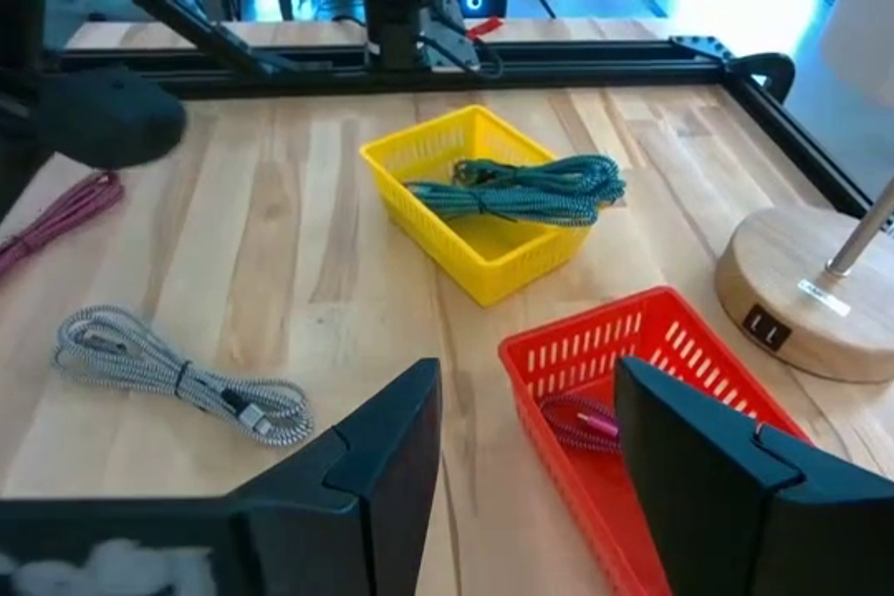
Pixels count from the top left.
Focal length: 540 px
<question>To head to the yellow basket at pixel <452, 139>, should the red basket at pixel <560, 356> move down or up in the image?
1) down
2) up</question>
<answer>2</answer>
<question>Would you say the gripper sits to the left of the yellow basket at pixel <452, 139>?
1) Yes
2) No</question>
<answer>2</answer>
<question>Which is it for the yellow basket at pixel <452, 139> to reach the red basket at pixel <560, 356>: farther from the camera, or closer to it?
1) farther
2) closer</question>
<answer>2</answer>
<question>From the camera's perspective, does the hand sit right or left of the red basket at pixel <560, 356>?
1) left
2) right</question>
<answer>1</answer>
